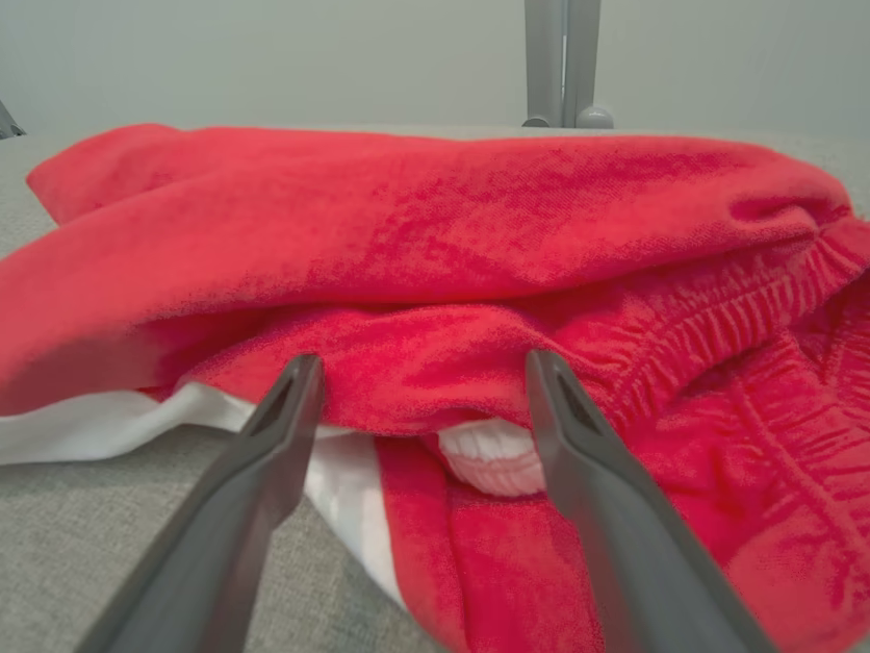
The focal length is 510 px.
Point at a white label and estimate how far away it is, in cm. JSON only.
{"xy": [494, 456], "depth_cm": 11.5}
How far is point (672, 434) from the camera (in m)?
0.121
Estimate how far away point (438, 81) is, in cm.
57.0
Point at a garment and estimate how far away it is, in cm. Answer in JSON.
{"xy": [469, 265], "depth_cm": 11.8}
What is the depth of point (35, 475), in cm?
15.8
